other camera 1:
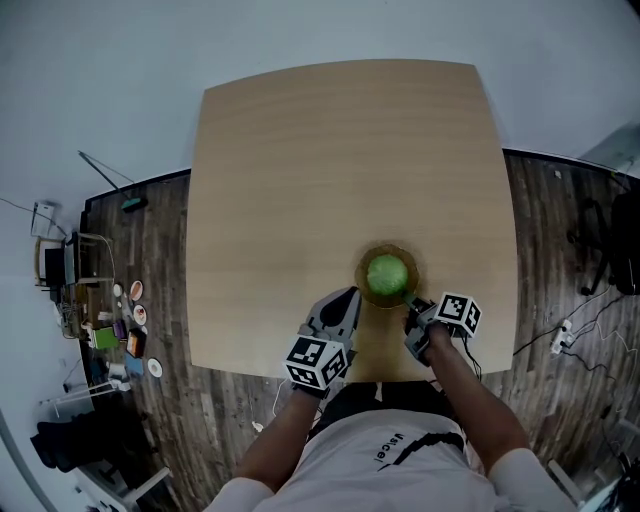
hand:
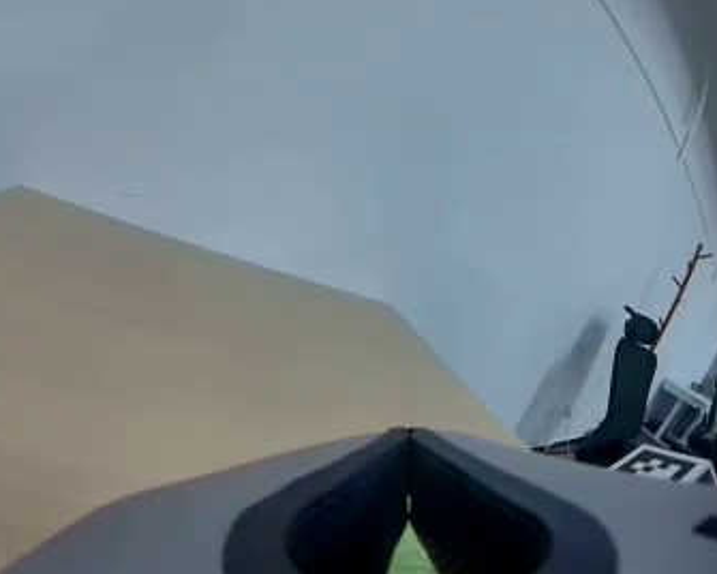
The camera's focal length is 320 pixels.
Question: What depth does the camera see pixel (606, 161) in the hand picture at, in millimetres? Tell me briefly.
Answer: Depth: 1043 mm.

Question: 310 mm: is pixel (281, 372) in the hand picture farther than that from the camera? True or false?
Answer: true

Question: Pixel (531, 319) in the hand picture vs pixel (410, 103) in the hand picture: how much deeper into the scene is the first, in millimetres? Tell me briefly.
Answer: 491 mm more distance.

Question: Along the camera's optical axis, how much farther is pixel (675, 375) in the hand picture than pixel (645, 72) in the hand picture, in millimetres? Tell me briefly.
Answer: 1705 mm.

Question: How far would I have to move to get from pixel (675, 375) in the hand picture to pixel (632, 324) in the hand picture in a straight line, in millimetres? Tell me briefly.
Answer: Approximately 2842 mm.

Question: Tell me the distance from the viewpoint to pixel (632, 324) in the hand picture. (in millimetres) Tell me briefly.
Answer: 1220 mm.

